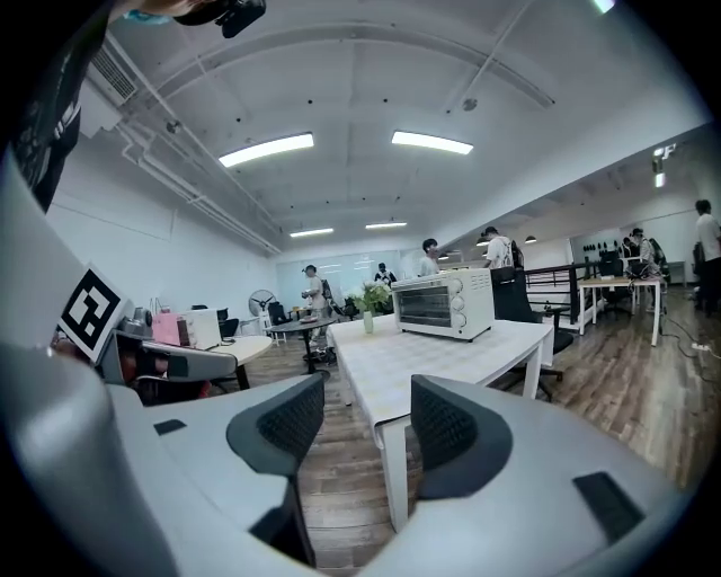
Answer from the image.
I'd like to know the distance between the oven at (442, 301) and pixel (230, 197). No need to be exact.
541 centimeters
How far away does pixel (357, 277) sit from the point where this was shot? No need to be exact.
666 centimeters
